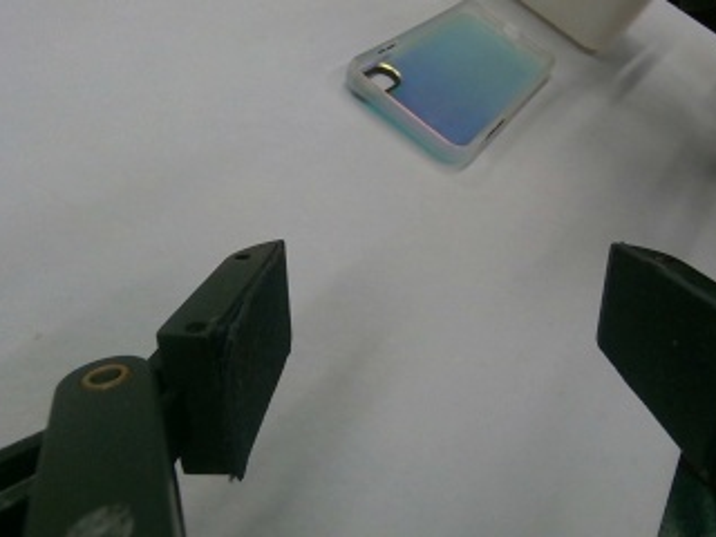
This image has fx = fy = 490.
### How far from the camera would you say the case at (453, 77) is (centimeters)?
27.5

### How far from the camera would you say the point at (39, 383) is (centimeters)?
13.7

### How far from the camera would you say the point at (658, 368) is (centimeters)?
8.2

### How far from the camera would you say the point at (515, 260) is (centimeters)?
21.2

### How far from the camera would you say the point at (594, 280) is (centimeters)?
21.9

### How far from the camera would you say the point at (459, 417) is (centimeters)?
16.5

